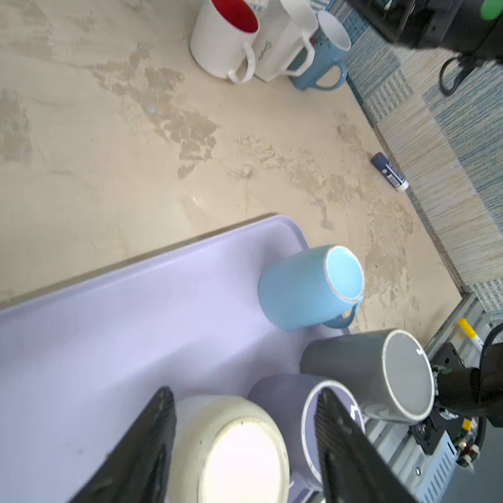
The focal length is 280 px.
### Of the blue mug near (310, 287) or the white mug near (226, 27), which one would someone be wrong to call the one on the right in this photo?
the white mug

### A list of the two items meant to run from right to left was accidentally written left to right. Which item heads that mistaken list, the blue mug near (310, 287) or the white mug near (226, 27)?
the white mug

